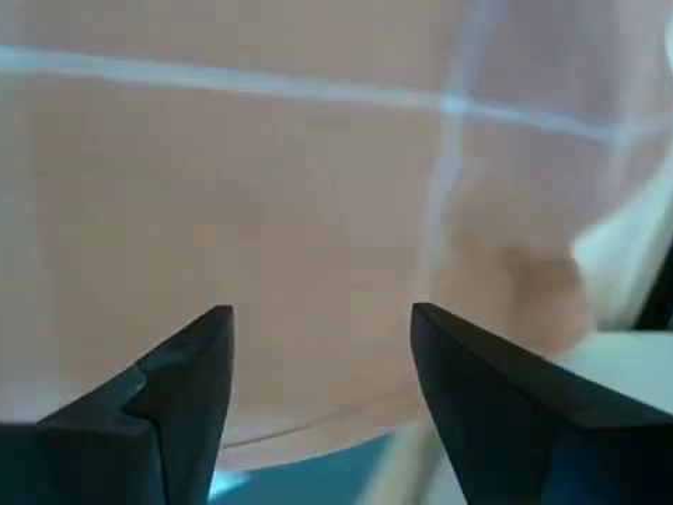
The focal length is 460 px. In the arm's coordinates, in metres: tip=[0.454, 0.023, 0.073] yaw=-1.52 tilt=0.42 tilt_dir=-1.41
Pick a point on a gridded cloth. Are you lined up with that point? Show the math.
Gridded cloth: pixel (318, 162)
Where the gripper would land: (230, 246)
Error right in the picture ≈ 0.038 m
Error up in the picture ≈ 0.030 m
Picture right, in the arm's axes = (cos(yaw), sin(yaw)) = (cos(-1.52), sin(-1.52)) = (0.051, -0.999)
Picture up, in the arm's axes = (-sin(yaw), cos(yaw)) = (0.999, 0.051)
Move = error right * picture right + error up * picture up = 0.038 * (0.051, -0.999) + 0.030 * (0.999, 0.051) = (0.032, -0.036) m
Goal = tip + move = (0.454, 0.023) + (0.032, -0.036) = (0.486, -0.013) m
Length of the move = sqrt(0.032^2 + (-0.036)^2) = 0.048 m
Lined up (within 0.02 m)? 0.048 >= 0.02, so no
